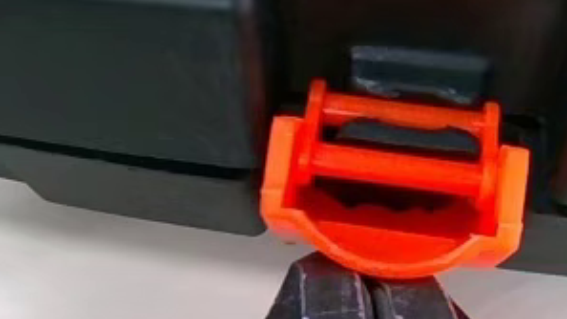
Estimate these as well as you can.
longest dimension the orange latch at (390, 211)
(1) 4.2cm (2) 2.6cm
(2)
how wide the orange latch at (390, 211) is?
(1) 3.1cm (2) 1.8cm
(2)
